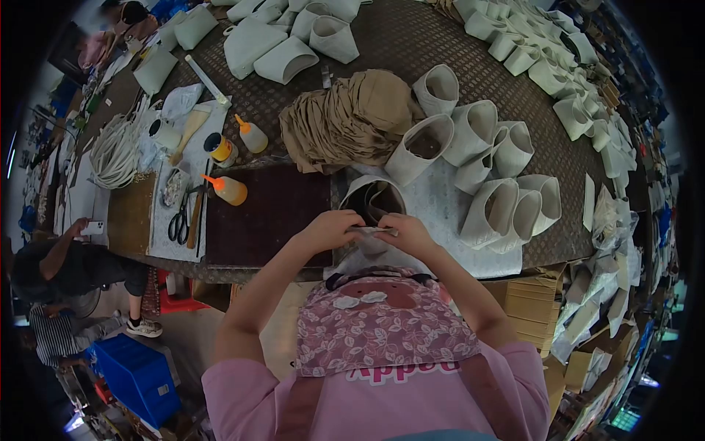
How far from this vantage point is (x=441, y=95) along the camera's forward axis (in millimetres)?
636

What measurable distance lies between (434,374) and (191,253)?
74.9 cm

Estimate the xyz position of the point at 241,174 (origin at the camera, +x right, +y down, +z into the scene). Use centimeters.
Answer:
(-31.6, -15.9, 60.8)

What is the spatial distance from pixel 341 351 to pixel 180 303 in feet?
4.637

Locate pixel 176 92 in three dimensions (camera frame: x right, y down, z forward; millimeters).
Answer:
(-744, -591, 637)

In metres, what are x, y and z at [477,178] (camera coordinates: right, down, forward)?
(0.339, -0.129, 0.511)

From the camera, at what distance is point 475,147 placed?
485 mm

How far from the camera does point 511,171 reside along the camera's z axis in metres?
0.561

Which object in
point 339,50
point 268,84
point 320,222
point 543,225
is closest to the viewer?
point 320,222

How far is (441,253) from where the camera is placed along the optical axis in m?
0.411

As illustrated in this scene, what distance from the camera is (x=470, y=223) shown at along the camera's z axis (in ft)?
1.801

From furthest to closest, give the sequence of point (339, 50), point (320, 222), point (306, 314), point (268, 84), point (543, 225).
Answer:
point (268, 84), point (339, 50), point (543, 225), point (320, 222), point (306, 314)

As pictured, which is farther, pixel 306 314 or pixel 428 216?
pixel 428 216

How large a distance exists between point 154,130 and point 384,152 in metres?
0.796

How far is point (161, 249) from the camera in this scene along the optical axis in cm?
61.9

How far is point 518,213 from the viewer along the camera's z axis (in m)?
0.550

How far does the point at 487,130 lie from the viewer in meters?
0.542

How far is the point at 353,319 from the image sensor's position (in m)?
0.255

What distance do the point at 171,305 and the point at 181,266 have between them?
656mm

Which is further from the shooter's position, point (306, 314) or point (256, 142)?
point (256, 142)

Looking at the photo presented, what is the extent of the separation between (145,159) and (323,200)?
79.5 centimetres

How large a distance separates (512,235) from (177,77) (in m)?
1.524

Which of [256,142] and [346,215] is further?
[256,142]
